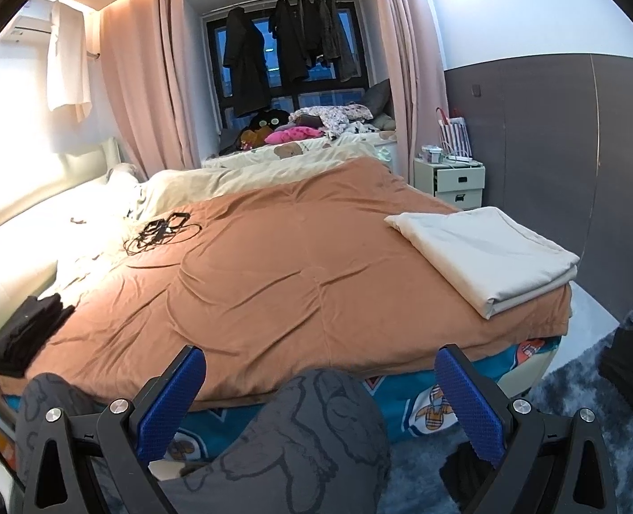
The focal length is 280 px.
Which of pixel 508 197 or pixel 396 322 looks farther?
pixel 508 197

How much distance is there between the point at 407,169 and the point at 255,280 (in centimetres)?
165.7

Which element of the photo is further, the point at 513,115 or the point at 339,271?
the point at 513,115

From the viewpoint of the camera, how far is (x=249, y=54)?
5.974ft

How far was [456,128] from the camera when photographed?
1658mm

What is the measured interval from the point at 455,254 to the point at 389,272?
14.5 cm

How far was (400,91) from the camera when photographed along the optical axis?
165.6 cm

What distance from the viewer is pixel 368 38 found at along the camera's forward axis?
7.117 feet

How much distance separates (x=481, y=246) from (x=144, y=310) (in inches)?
31.46

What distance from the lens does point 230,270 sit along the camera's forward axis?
68.8 cm

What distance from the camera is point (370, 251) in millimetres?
658

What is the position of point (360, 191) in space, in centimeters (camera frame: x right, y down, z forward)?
(17.5, -26.0, 107.4)

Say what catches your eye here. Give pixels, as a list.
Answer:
- rug [570, 384]

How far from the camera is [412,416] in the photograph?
0.450 m

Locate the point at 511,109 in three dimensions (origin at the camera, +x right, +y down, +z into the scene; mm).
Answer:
(1175, -912, 1186)

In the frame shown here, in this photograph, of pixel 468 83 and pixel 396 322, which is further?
pixel 468 83

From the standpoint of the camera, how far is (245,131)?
2185mm

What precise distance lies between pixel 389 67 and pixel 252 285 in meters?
1.905
